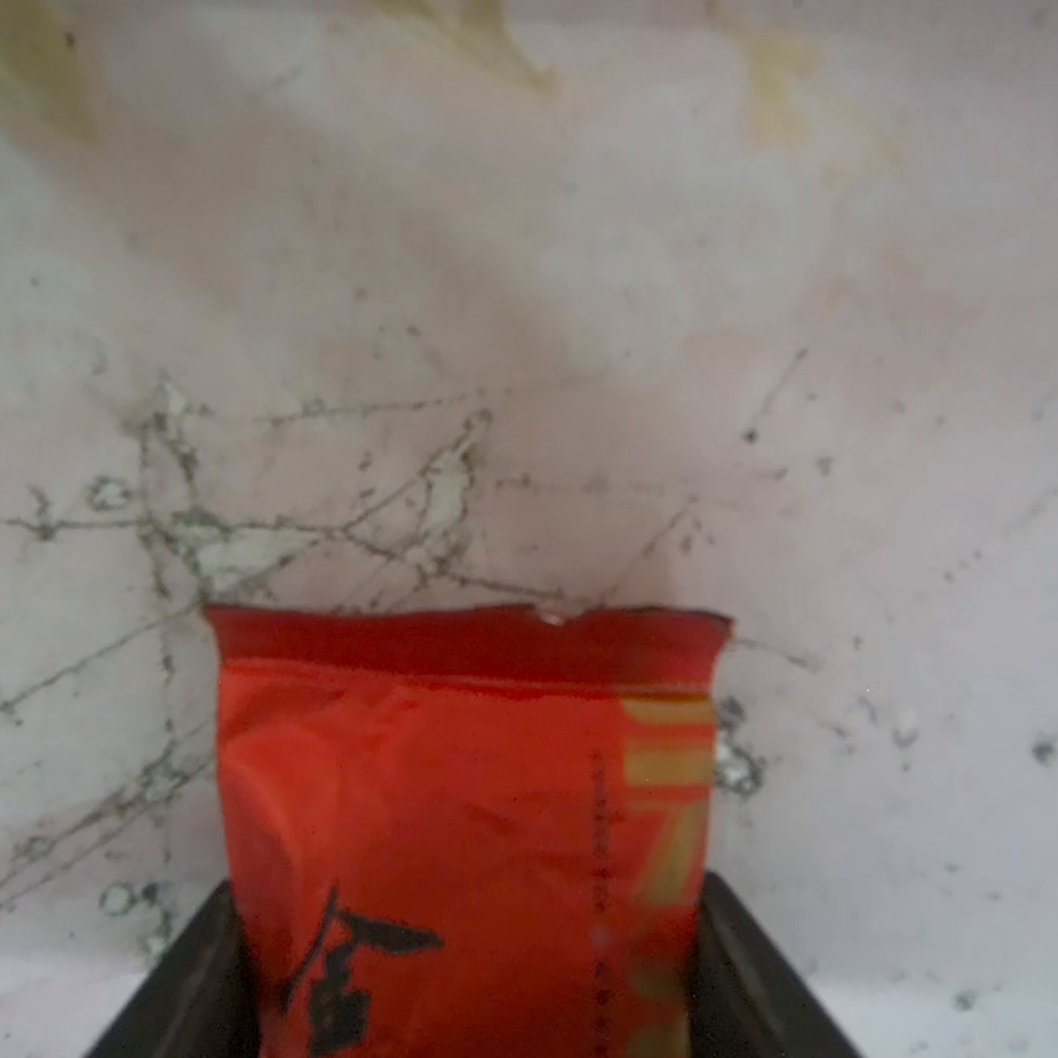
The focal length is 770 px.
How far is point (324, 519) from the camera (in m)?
0.089
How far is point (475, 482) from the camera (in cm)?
8.8
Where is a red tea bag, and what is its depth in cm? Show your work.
Location: (462, 762)
Edges: (235, 897), (696, 899)
Apparent size = √((696 - 235)² + (899 - 897)²) = 461 px
True size ≈ 4.9 cm
Distance from the camera = focal length · true size / apparent size = 770 · 4.9 / 461 = 8.2 cm
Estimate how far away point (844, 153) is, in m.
0.080
